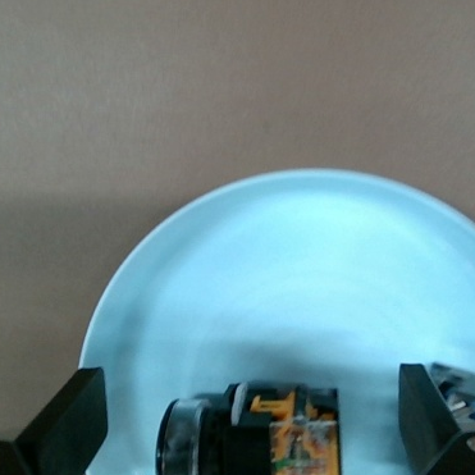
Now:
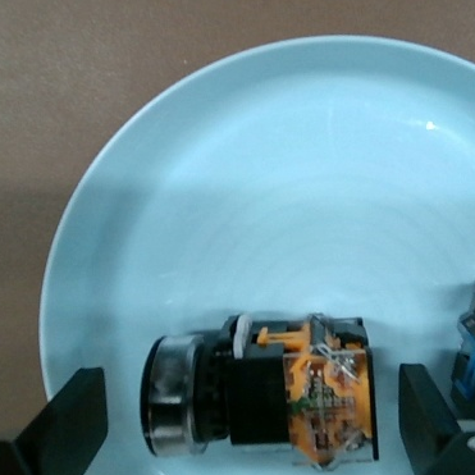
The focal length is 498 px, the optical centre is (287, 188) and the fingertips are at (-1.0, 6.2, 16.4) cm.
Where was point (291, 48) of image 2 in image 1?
[286, 176]
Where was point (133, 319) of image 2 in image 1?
[151, 382]
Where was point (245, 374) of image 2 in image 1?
[240, 437]
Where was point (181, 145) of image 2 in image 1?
[195, 243]
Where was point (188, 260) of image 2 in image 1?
[198, 335]
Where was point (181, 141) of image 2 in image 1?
[195, 240]
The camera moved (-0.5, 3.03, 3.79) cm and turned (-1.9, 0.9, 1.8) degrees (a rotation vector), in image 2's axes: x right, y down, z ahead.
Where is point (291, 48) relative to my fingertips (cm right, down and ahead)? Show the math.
Match in image 1: (286, 176)
Lens distortion: small
With the camera's turn undone = (286, 176) rotated by (1.9, -0.9, -1.8) degrees = (278, 160)
Parallax in y = 160 − 48 = 112 px
Pixels from centre = 160 − 188 = -28 px
Depth = (focal length × move down − pixels from centre × move ahead) ÷ parallax = (498 × 3.03 − (-28) × 3.79) ÷ 112 = (1508.94 − (-106.12)) ÷ 112 = 1615.06 ÷ 112 = 14.4 cm
Right of the camera = (x − centre x) × depth ÷ focal length = (291 − 287) × 14.4 ÷ 498 = 0.1 cm
Down from the camera = (y − centre y) × depth ÷ focal length = (48 − 188) × 14.4 ÷ 498 = -4.0 cm
From the fingertips = (right, down, depth) − fingertips = (0.1, -4.0, 14.4) − (-1.0, 6.2, 16.4) = (1.1, -10.2, -2.0) cm
Between the fingers? no
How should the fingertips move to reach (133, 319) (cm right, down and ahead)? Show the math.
Match in image 1: (151, 382)
Lens distortion: small
With the camera's turn undone = (151, 382) rotated by (1.9, -0.9, -1.8) degrees = (150, 368)
Parallax in y = 368 − 319 = 49 px
Pixels from centre = 368 − 188 = 180 px
Depth = (focal length × move down − pixels from centre × move ahead) ÷ parallax = (498 × 3.03 − 180 × 3.79) ÷ 49 = (1508.94 − 682.2) ÷ 49 = 826.74 ÷ 49 = 16.9 cm
Right of the camera = (x − centre x) × depth ÷ focal length = (133 − 287) × 16.9 ÷ 498 = -5.2 cm
Down from the camera = (y − centre y) × depth ÷ focal length = (319 − 188) × 16.9 ÷ 498 = 4.4 cm
From the fingertips = (right, down, depth) − fingertips = (-5.2, 4.4, 16.9) − (-1.0, 6.2, 16.4) = (-4.2, -1.8, 0.5) cm
Between the fingers? maybe
